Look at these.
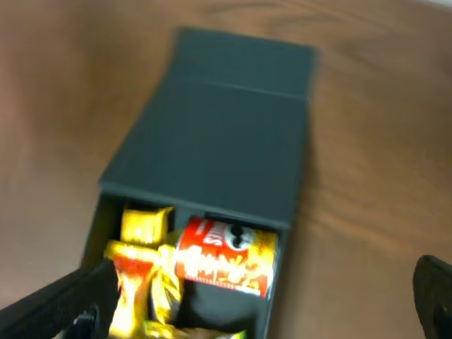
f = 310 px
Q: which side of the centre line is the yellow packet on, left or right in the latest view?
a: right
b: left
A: b: left
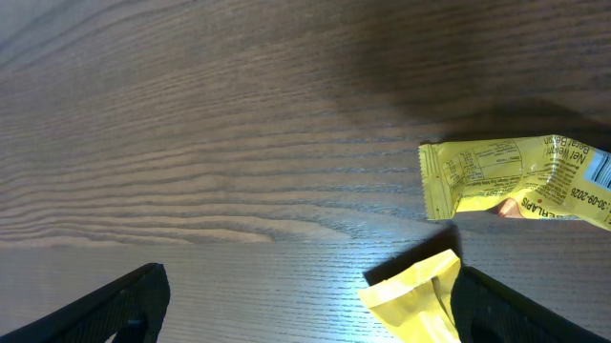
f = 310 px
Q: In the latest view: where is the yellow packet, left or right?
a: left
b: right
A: b: right
